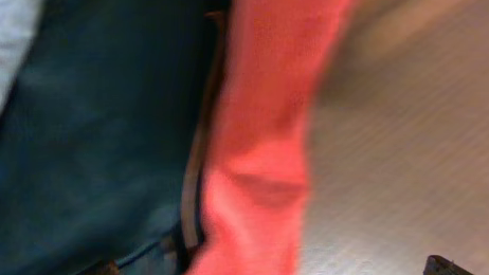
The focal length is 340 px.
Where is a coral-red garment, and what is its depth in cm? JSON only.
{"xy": [261, 152], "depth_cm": 18.2}
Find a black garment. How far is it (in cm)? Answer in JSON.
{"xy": [91, 130], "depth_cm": 19.5}
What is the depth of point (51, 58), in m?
0.194
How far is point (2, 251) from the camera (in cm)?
20.3
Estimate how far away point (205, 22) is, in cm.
18.5
